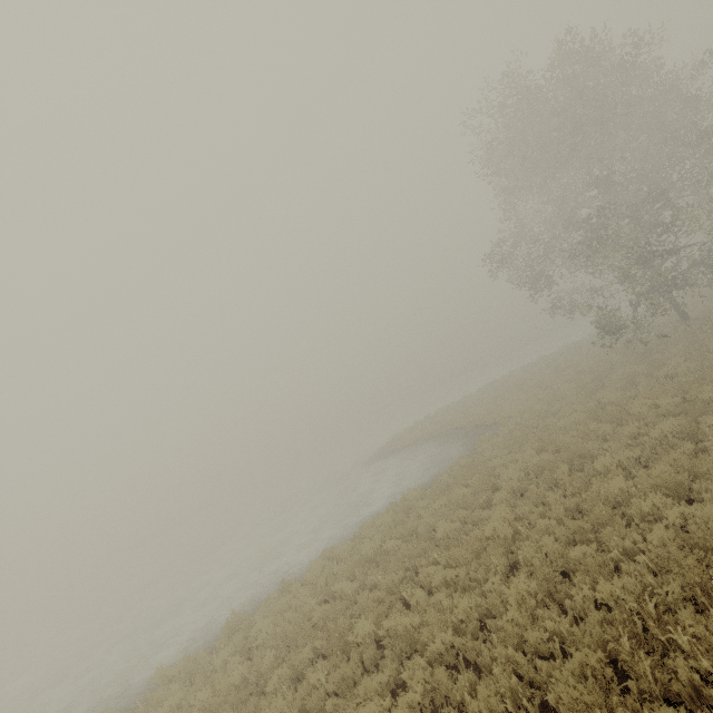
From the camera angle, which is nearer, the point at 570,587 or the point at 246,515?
the point at 570,587

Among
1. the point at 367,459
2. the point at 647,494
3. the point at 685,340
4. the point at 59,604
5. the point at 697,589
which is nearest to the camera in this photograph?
the point at 697,589

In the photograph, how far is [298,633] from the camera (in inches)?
365

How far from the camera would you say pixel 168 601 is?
65.4 feet

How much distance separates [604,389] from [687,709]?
14544mm

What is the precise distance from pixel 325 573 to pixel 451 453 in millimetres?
10741

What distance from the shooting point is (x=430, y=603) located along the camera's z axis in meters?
7.94

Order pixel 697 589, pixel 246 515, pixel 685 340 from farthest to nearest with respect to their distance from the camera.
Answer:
pixel 246 515, pixel 685 340, pixel 697 589

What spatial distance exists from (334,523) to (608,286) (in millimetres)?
21453

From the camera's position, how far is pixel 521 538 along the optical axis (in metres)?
8.66

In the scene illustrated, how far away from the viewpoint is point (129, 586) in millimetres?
29953

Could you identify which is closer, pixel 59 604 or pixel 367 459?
pixel 367 459

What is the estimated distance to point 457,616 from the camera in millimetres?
7000

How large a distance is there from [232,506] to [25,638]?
26764 mm

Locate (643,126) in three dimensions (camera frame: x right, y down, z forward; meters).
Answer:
(15.84, -12.70, 19.69)

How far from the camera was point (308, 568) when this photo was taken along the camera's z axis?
14133 mm

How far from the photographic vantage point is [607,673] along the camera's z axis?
14.9 ft

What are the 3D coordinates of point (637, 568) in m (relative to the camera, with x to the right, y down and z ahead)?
(4.73, 3.57, 6.00)

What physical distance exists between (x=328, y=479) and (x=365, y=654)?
26474 mm

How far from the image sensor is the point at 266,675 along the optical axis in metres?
8.18

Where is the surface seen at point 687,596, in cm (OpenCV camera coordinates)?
(468, 339, 503)

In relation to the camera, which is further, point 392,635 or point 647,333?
point 647,333

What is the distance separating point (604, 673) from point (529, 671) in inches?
43.8
